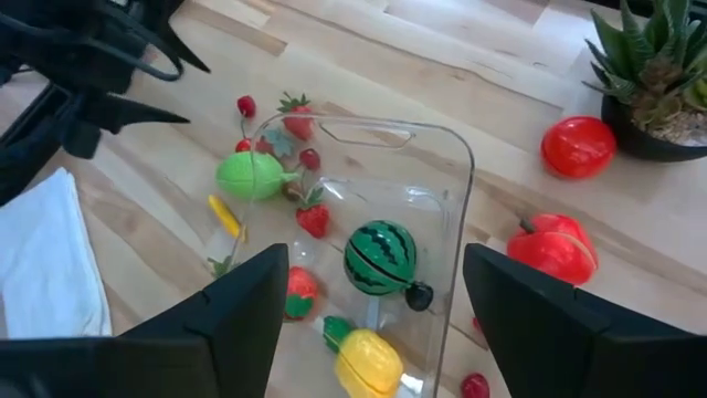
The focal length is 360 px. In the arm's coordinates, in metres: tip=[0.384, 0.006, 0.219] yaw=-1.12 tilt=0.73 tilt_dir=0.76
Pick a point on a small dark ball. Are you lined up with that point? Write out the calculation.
Small dark ball: pixel (418, 293)
Going straight down, the gripper lands at: (431, 300)
Offset right in the picture ≈ -0.009 m
Offset up in the picture ≈ 0.006 m
Picture right, in the arm's axes = (cos(yaw), sin(yaw)) = (cos(-1.12), sin(-1.12)) = (0.436, -0.900)
Picture up, in the arm's axes = (-sin(yaw), cos(yaw)) = (0.900, 0.436)
Move = offset right × picture right + offset up × picture up = -0.009 × (0.436, -0.900) + 0.006 × (0.900, 0.436) = (0.001, 0.011) m
New position = tip + move = (0.384, 0.006) + (0.001, 0.011) = (0.385, 0.017) m
Length of the move = √(0.001² + 0.011²) = 0.011 m
Lined up (within 0.02 m)? 0.011 < 0.02, so yes
